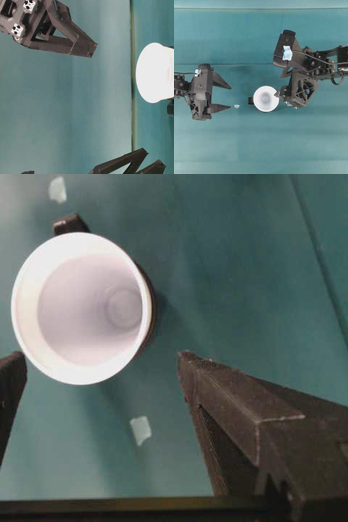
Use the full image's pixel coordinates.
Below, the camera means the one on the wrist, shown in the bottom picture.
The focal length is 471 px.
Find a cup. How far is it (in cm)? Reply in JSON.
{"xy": [80, 308], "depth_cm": 30.5}
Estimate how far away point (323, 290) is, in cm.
31.6
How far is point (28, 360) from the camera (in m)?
0.346
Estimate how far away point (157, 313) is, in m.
0.327
